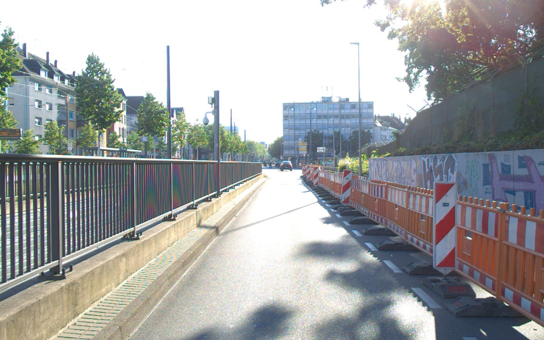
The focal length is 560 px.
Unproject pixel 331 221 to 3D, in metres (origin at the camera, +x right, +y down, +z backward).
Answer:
(1.53, 1.28, -14.35)

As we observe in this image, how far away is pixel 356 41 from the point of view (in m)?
35.2

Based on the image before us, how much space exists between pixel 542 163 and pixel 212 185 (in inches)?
335

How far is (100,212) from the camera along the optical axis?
5961 mm

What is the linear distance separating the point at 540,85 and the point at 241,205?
373 inches

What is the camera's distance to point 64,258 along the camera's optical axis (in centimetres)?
487

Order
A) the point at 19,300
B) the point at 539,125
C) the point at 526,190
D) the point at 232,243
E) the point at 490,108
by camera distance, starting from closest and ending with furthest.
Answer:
the point at 19,300, the point at 232,243, the point at 526,190, the point at 539,125, the point at 490,108

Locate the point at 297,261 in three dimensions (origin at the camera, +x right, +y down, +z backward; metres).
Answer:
(0.39, 1.35, -8.62)

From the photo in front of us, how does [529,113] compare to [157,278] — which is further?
[529,113]

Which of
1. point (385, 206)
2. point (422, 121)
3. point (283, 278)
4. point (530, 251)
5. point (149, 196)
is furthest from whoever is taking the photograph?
point (422, 121)

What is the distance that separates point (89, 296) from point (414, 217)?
635 cm

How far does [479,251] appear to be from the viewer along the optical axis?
672cm

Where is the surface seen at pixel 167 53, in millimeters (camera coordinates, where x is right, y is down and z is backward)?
(-7948, -8481, -42611)

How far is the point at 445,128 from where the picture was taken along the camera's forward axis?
72.1 feet

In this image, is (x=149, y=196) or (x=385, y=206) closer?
(x=149, y=196)

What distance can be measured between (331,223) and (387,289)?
23.7ft

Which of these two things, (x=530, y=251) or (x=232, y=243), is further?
(x=232, y=243)

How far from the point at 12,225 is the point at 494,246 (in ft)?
15.8

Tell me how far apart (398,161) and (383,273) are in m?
16.5

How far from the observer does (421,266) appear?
7.36 meters

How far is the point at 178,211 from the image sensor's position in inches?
436

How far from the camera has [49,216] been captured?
4710mm

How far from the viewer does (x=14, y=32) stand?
16668mm
